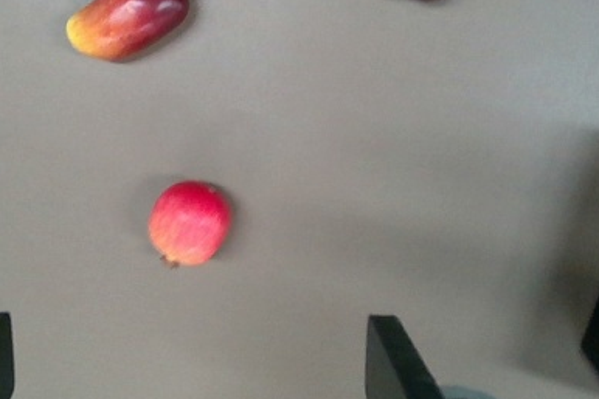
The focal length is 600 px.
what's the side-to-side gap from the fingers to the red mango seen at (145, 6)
Left 66 mm
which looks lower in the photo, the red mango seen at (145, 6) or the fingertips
The fingertips
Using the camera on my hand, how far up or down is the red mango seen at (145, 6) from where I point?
Up 130 mm
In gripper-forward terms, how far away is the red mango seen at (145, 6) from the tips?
402 mm
